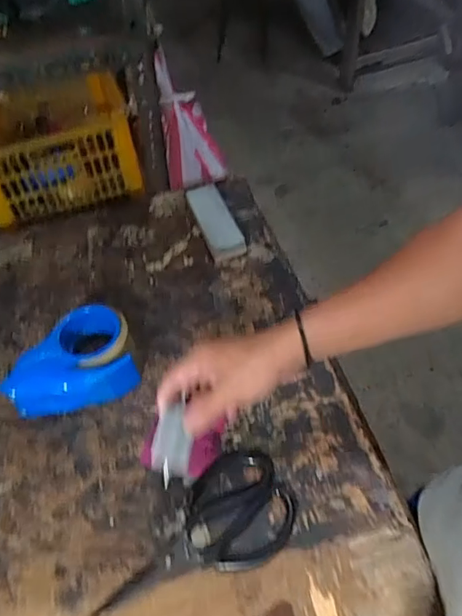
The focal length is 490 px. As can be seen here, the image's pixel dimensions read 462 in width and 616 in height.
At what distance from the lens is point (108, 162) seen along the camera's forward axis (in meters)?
0.896

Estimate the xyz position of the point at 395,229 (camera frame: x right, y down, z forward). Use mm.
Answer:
(650, -311, 1938)

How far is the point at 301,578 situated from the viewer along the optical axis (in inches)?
19.31

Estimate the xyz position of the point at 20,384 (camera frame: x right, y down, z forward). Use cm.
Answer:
(-24.4, 8.8, 57.4)

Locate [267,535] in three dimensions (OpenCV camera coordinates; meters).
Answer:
(0.037, 0.228, 0.511)

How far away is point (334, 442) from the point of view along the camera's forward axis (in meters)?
0.563

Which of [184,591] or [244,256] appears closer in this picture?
[184,591]

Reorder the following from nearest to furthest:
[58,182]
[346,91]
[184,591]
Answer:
[184,591], [58,182], [346,91]

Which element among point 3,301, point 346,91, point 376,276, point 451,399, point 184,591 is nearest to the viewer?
point 376,276

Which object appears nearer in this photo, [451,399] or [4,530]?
[4,530]

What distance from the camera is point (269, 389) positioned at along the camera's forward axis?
45.7 centimetres

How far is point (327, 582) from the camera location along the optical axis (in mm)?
485

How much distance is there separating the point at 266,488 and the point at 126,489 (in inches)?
6.04

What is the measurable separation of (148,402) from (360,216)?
5.235 feet

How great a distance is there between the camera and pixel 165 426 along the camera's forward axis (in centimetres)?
47.4

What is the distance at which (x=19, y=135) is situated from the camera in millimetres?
1137

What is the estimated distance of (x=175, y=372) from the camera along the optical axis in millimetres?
473

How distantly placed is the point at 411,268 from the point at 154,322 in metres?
0.367

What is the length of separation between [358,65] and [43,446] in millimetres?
2513

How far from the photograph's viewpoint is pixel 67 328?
2.091 ft

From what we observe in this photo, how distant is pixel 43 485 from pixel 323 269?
1.455 m

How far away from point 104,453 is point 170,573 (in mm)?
149

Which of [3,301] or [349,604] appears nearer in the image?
[349,604]
